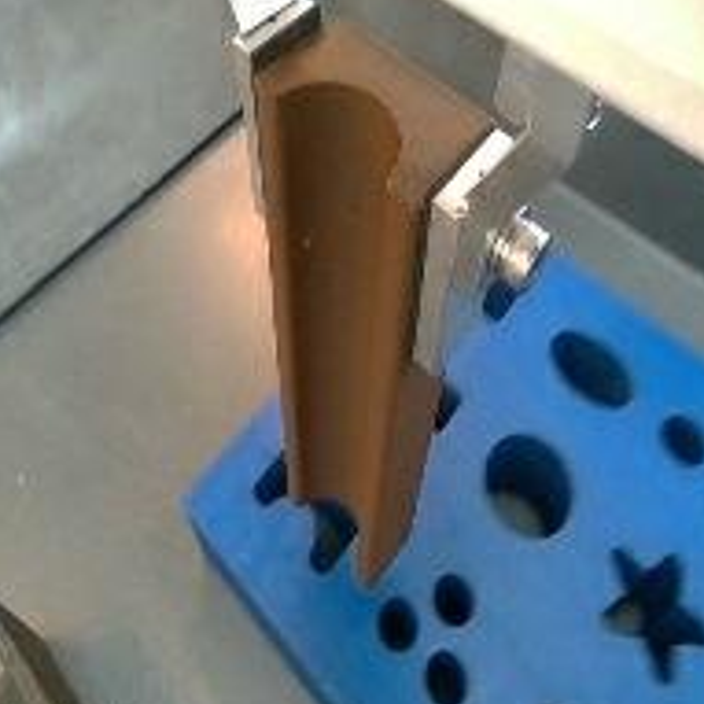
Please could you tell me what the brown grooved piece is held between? The metal gripper jaws
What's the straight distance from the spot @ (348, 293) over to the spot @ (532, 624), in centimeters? Roughly 16 centimeters.
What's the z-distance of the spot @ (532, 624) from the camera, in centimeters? Roughly 25 centimeters.
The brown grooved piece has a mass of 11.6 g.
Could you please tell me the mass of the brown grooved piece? The brown grooved piece has a mass of 11.6 g.
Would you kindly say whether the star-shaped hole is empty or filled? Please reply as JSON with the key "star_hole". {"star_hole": "empty"}
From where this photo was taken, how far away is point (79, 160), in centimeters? Roughly 42 centimeters.
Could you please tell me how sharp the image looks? The image is rather soft and slightly blurry, with little fine detail.
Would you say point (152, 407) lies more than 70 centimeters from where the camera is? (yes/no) No.
